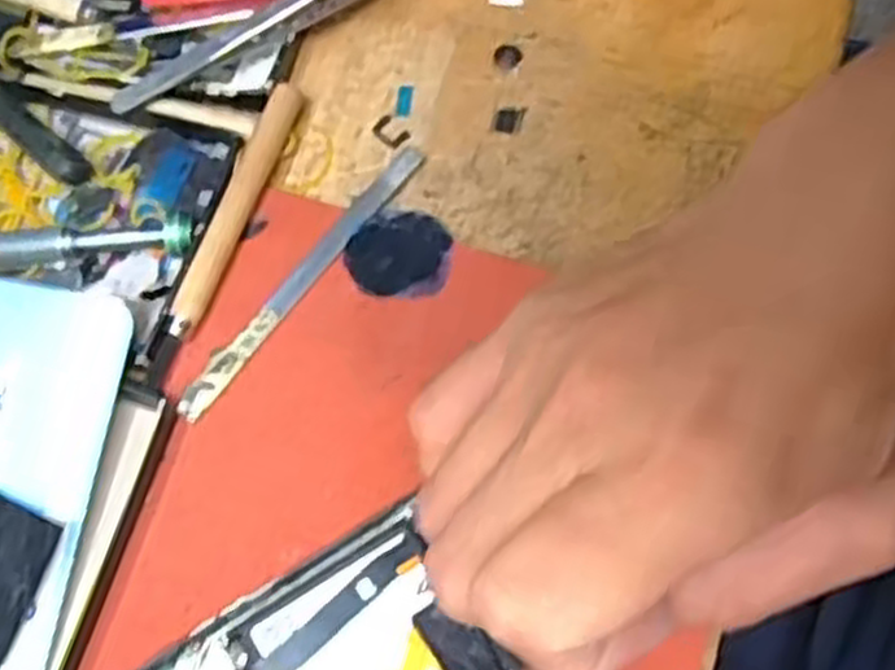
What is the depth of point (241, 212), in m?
0.37
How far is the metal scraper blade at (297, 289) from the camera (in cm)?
36.8
